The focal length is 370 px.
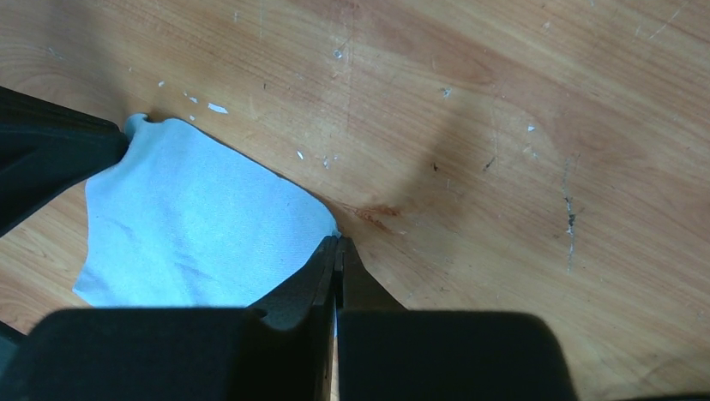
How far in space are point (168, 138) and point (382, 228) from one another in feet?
0.323

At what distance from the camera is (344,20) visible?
122mm

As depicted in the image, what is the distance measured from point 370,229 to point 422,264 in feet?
0.083

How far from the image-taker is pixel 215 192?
161 millimetres

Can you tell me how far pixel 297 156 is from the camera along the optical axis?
0.145 m

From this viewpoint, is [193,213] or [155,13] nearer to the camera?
[155,13]

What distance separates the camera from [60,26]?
150 millimetres

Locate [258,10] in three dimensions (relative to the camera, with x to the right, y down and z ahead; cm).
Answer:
(-3.4, -6.7, 12.8)

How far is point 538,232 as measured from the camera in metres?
0.132

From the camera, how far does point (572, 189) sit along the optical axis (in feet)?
0.407

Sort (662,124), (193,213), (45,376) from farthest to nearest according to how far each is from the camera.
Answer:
(193,213) → (662,124) → (45,376)

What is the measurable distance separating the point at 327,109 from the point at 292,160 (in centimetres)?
2.5

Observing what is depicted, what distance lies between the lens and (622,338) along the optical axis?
0.139 metres

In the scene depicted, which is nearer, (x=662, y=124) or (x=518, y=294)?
(x=662, y=124)

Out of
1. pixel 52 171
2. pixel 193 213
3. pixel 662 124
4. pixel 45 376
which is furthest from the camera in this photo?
pixel 193 213

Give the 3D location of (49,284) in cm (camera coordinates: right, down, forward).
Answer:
(-18.2, 5.0, 21.7)

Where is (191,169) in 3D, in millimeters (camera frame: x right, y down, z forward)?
(-71, -14, 160)

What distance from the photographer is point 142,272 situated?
0.622 ft

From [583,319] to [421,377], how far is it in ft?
0.462

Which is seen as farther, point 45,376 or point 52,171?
point 52,171

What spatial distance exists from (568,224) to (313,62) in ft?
0.347

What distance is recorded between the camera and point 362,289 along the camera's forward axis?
0.295 feet

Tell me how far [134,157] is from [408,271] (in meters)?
0.130
